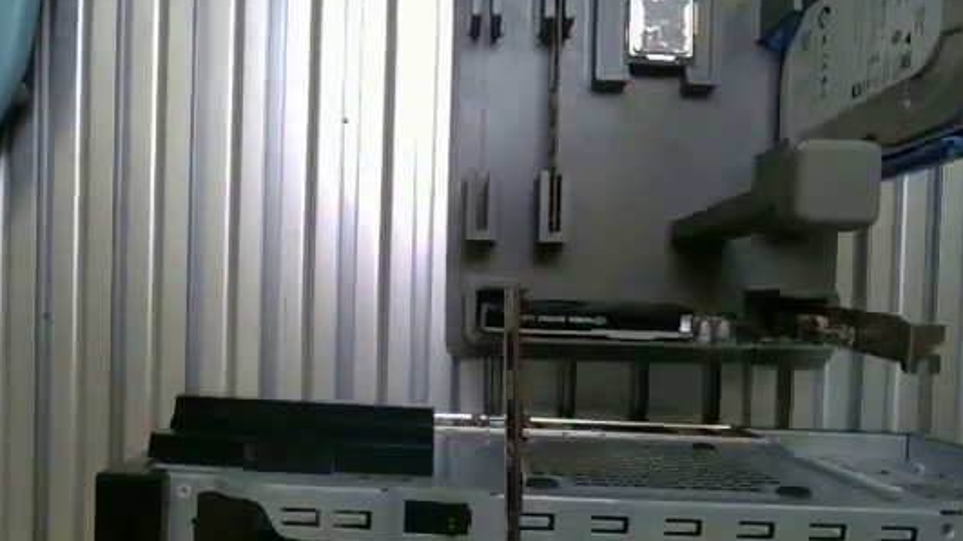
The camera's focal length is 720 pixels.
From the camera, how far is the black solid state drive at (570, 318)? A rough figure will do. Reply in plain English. It's about 301 mm away.
